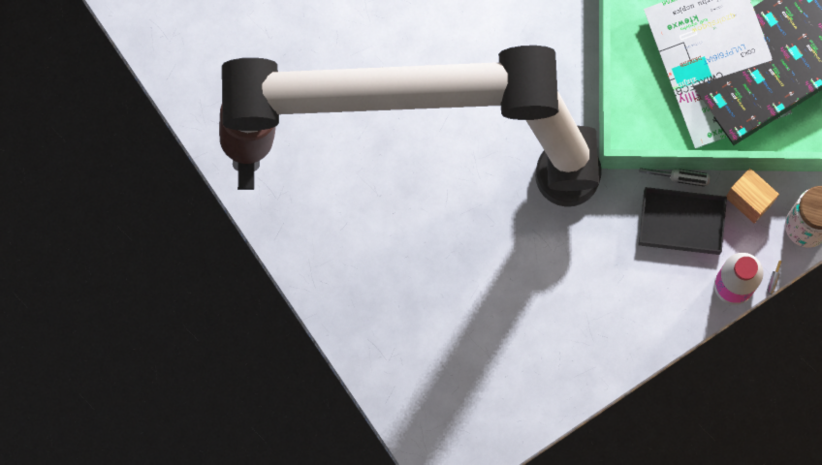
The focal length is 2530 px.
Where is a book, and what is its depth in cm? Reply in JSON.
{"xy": [705, 52], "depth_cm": 345.0}
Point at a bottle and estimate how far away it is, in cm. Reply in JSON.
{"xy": [739, 278], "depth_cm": 331.5}
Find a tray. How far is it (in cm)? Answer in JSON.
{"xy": [682, 221], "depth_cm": 343.8}
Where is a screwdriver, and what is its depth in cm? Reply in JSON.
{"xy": [682, 176], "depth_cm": 343.7}
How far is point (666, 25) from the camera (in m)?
3.458
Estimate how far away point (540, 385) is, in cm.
339.4
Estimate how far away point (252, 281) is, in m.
4.069
